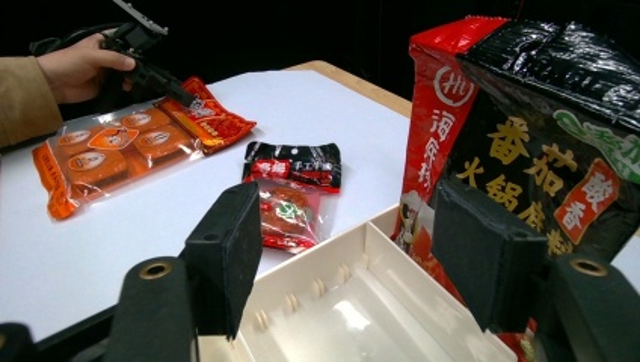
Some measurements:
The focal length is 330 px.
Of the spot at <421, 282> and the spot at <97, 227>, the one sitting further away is the spot at <97, 227>.
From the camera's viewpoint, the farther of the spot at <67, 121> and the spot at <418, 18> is the spot at <418, 18>.
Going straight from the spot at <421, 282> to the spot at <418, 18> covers 59.8 inches.
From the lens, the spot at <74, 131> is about 17.2 inches away.
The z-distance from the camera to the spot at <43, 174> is 15.8 inches.
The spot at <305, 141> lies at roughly 17.9 inches from the camera.
